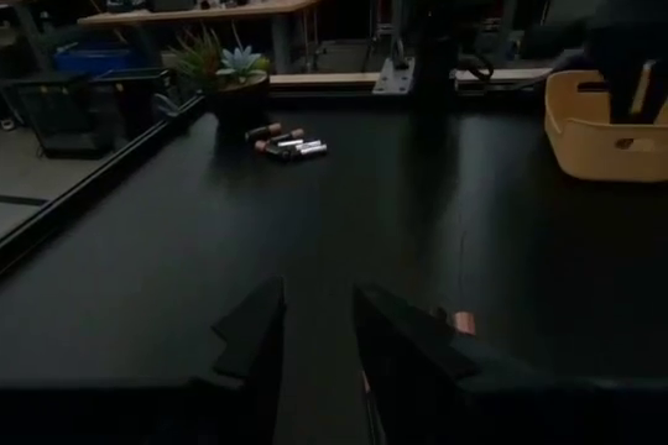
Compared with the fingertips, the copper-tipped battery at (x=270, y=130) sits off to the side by 24 mm to the left.
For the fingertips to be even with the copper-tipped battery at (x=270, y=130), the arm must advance 447 mm.
